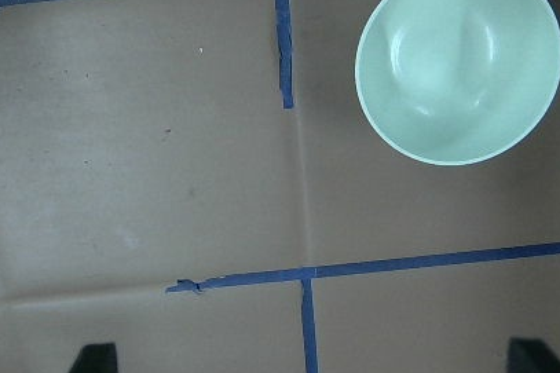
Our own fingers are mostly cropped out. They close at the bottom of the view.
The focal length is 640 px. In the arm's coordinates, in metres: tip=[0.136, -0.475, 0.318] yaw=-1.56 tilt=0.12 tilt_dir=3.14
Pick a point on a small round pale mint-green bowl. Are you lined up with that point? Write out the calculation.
Small round pale mint-green bowl: at (458, 52)
Going straight down, the gripper lands at: (279, 111)
Error right in the picture ≈ 0.129 m
Error up in the picture ≈ 0.042 m
Picture right, in the arm's axes = (cos(yaw), sin(yaw)) = (cos(-1.56), sin(-1.56)) = (0.011, -1.000)
Picture up, in the arm's axes = (-sin(yaw), cos(yaw)) = (1.000, 0.011)
Move = error right × picture right + error up × picture up = 0.129 × (0.011, -1.000) + 0.042 × (1.000, 0.011) = (0.043, -0.129) m
New position = tip + move = (0.136, -0.475) + (0.043, -0.129) = (0.179, -0.604) m
Length of the move = √(0.043² + (-0.129)²) = 0.136 m
Lined up (within 0.02 m)? 0.136 ≥ 0.02, so no
